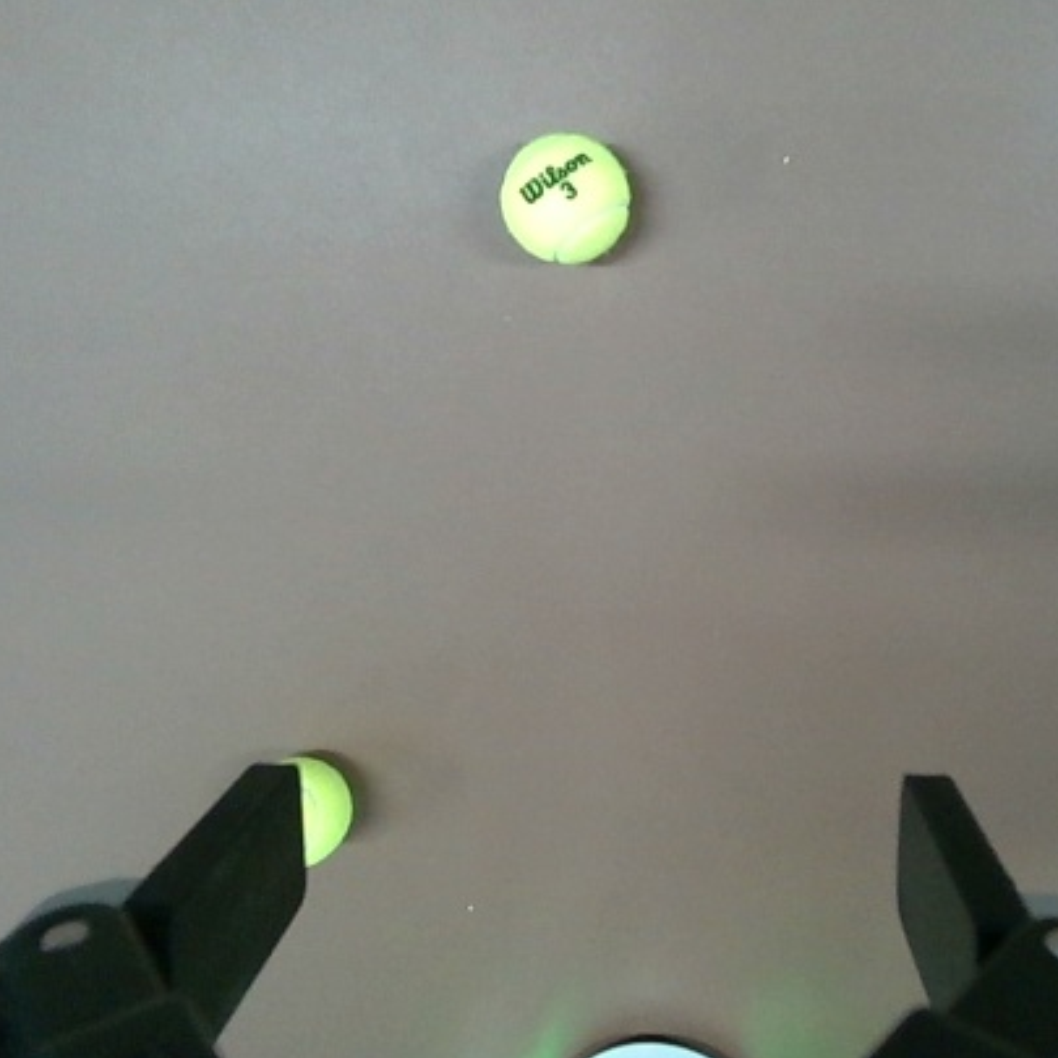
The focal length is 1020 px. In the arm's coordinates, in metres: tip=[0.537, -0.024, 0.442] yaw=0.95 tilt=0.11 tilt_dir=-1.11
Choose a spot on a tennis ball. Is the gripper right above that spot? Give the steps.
Tennis ball: at (568, 186)
Where the gripper would land: (689, 410)
Error right in the image ≈ -0.059 m
Error up in the image ≈ 0.127 m
Image right, in the arm's axes = (cos(yaw), sin(yaw)) = (cos(0.95), sin(0.95)) = (0.582, 0.813)
Image up, in the arm's axes = (-sin(yaw), cos(yaw)) = (-0.813, 0.582)
Move = error right × image right + error up × image up = -0.059 × (0.582, 0.813) + 0.127 × (-0.813, 0.582) = (-0.138, 0.026) m
Goal = tip + move = (0.537, -0.024) + (-0.138, 0.026) = (0.399, 0.002) m
Distance to move = √((-0.138)² + 0.026²) = 0.140 m
Lined up (within 0.02 m)? 0.140 ≥ 0.02, so no
